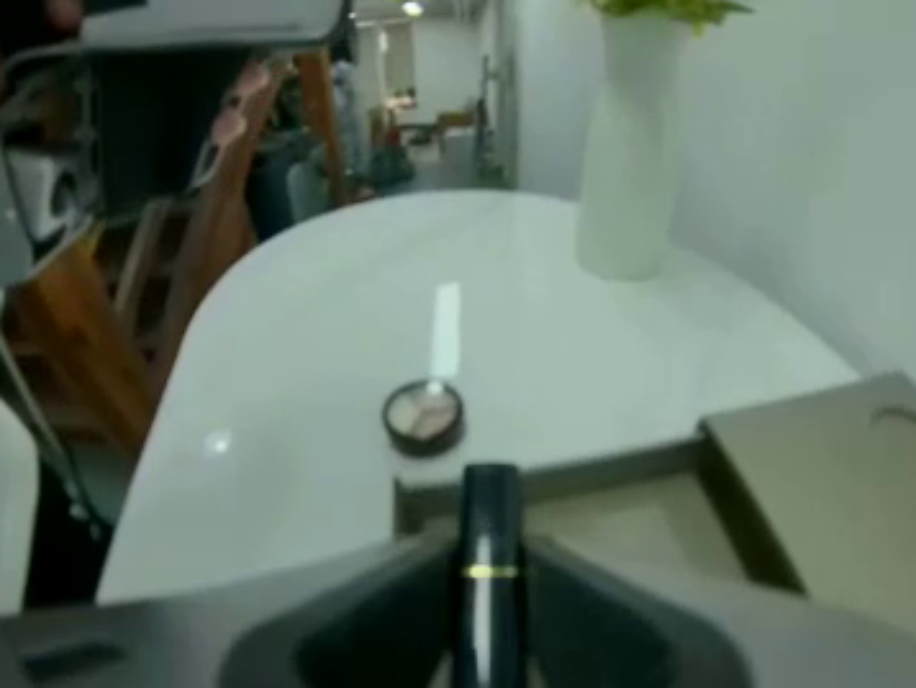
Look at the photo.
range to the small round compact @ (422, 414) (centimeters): 22
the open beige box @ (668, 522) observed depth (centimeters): 17
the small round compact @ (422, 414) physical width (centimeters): 5
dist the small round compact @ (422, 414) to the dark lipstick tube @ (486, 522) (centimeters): 11
